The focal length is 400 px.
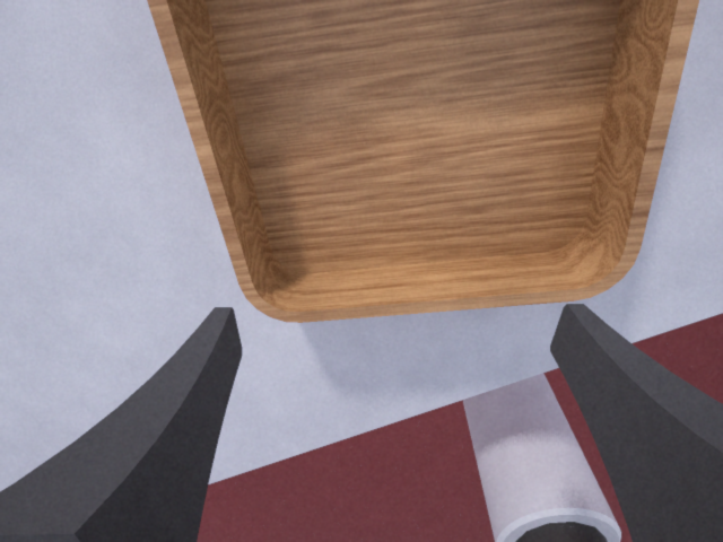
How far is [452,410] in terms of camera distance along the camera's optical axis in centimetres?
126.6

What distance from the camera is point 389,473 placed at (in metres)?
1.437

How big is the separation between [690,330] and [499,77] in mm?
1254

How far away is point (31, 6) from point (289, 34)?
4.07 inches

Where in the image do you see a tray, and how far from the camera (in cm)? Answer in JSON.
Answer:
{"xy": [426, 145], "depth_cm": 17.8}

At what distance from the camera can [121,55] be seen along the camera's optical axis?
168 millimetres

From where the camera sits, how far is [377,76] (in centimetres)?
16.5

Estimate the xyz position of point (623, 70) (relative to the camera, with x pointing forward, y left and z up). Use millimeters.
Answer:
(151, -98, 75)

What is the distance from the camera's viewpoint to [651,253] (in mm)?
202

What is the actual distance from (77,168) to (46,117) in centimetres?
2.4

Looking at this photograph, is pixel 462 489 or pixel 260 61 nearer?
pixel 260 61

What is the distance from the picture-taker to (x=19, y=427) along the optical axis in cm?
28.9

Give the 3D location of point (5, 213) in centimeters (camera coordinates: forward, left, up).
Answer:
(20.6, 18.1, 2.9)

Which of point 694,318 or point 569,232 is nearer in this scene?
point 569,232

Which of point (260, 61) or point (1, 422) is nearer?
point (260, 61)

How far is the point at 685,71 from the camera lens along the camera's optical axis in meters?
0.162

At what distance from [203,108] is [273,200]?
0.184 ft

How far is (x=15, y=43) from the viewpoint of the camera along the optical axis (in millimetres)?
167
